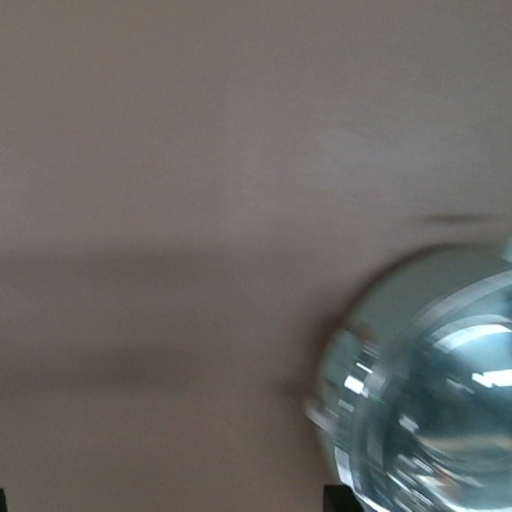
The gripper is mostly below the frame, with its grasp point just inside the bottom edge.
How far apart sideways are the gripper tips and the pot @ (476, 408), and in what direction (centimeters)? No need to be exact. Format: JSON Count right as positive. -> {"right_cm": 22}
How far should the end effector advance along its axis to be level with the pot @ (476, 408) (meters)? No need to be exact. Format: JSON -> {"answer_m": 0.23}
